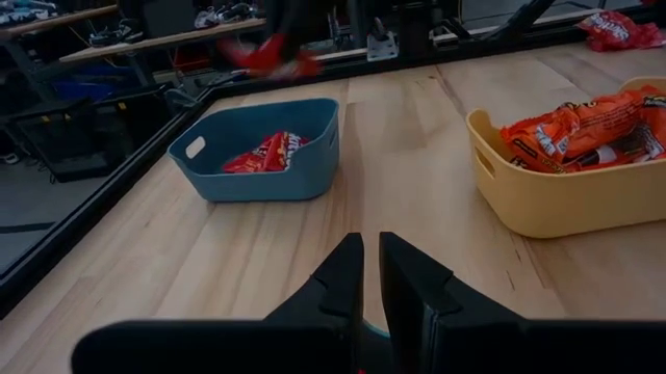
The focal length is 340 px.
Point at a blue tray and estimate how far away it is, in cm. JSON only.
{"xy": [230, 133], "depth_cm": 37.9}
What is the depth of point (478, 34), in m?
0.562
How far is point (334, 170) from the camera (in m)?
0.320
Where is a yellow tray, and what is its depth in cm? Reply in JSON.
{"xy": [548, 206], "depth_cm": 19.6}
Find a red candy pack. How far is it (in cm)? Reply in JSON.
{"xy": [269, 159], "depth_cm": 31.1}
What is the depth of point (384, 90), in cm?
49.5
